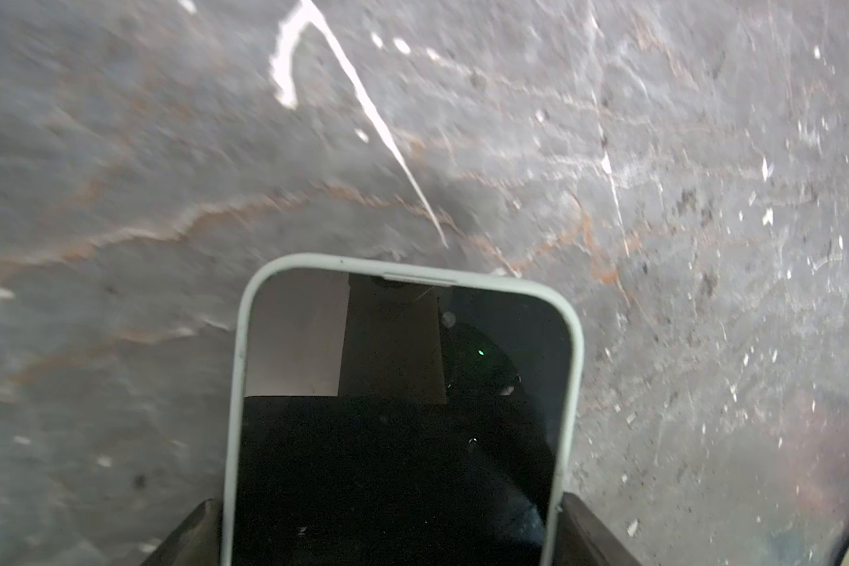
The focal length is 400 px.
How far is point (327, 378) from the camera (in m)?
0.082
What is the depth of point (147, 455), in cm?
8.8
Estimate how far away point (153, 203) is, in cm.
8.3
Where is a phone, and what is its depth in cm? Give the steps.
Position in the image: (407, 385)
Edges: (227, 460), (561, 489)
Size in the image = √((561 − 227)² + (489 − 460)²) = 335 px
Physical size ≈ 7.2 cm
Distance = focal length × physical size ÷ size in the image = 400 × 7.2 ÷ 335 = 8.6 cm
